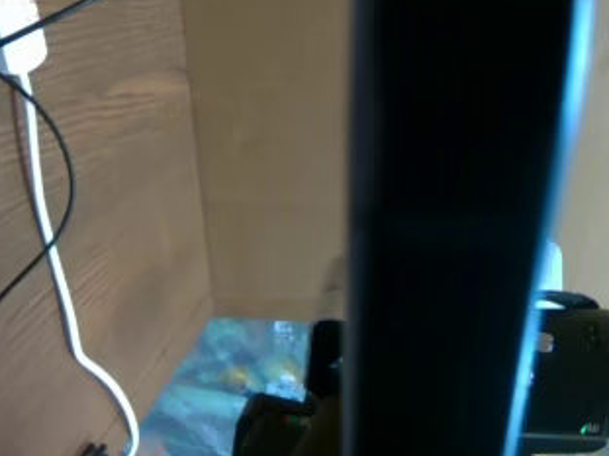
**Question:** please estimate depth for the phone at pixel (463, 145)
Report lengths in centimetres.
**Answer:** About 4.2 centimetres.

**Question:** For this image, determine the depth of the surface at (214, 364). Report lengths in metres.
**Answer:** About 1.183 metres.

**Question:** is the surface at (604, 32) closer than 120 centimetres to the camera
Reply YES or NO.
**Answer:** YES.

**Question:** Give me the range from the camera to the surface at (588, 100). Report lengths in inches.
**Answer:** About 34.7 inches.

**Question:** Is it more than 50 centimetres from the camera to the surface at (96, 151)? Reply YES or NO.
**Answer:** YES.

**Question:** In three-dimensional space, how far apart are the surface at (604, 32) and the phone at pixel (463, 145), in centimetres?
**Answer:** About 93.8 centimetres.

